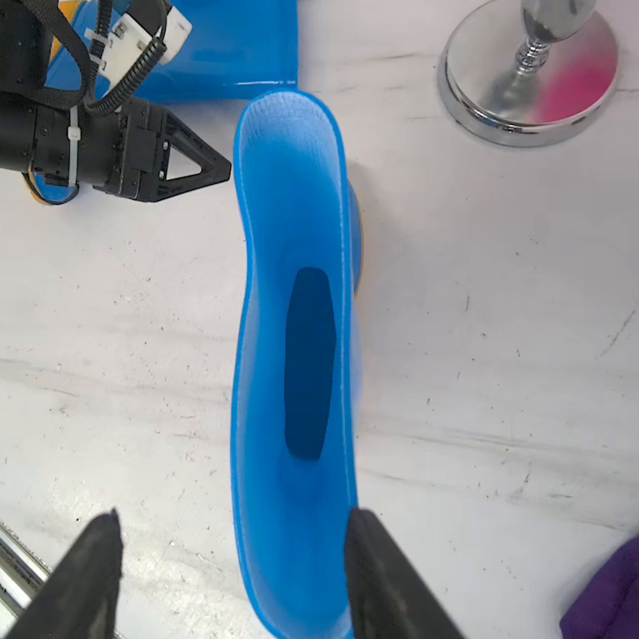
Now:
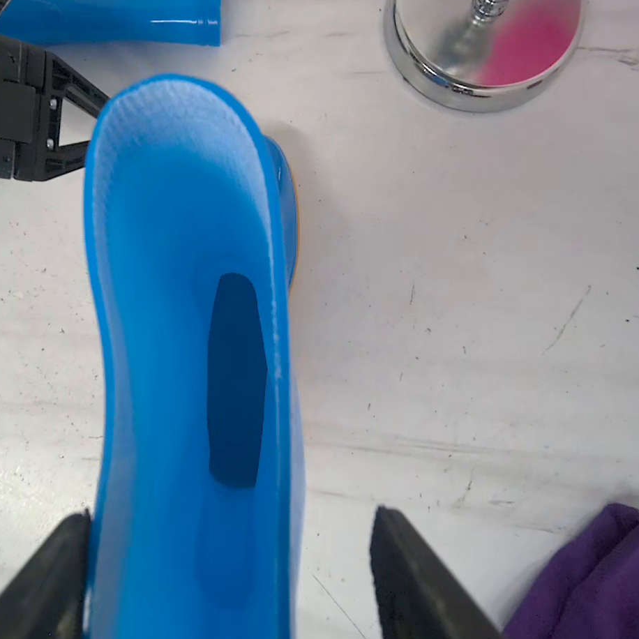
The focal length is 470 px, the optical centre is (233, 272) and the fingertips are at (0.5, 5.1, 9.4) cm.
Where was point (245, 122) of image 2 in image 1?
[332, 124]
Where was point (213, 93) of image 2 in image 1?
[309, 100]
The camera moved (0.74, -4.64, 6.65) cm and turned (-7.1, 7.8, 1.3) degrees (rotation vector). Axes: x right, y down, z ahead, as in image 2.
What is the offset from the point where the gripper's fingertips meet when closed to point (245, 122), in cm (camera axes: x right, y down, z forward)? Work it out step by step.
In image 1: (332, 124)
Lens distortion: small, but non-square pixels can throw off triangulation
Estimated depth ≈ 10.3 cm
Right of the camera ≈ 0.3 cm
Down from the camera ≈ -3.1 cm
From the fingertips = (right, down, depth) - fingertips = (0.3, -3.1, 10.3) - (0.5, 5.1, 9.4) = (-0.2, -8.2, 0.9) cm
Would the fingertips close on that exact spot? no
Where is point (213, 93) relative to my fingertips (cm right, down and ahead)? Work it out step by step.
In image 1: (309, 100)
Lens distortion: small, but non-square pixels can throw off triangulation
Estimated depth ≈ 10.3 cm
Right of the camera ≈ -0.4 cm
Down from the camera ≈ -3.7 cm
From the fingertips = (right, down, depth) - fingertips = (-0.4, -3.7, 10.3) - (0.5, 5.1, 9.4) = (-0.9, -8.8, 0.9) cm
Would the fingertips close on that exact spot? no
